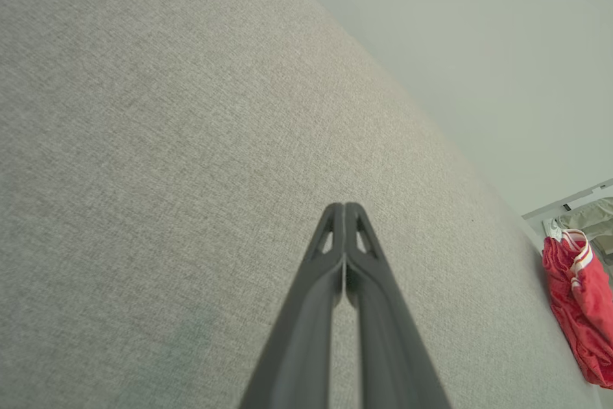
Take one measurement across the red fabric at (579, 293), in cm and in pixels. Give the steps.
Real span ≈ 21.8 cm
Opposite edges: (563, 233), (605, 387)
Apparent span = √((605 − 563)² + (387 − 233)²) = 160 px
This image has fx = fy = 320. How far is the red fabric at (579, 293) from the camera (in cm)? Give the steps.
Depth = focal length × real span / apparent span = 320 × 21.8 / 160 = 43.6 cm
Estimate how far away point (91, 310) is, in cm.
12.7
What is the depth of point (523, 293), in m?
0.38
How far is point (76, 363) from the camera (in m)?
0.12
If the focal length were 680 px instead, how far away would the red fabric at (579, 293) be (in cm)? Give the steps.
Depth = focal length × real span / apparent span = 680 × 21.8 / 160 = 92.7 cm
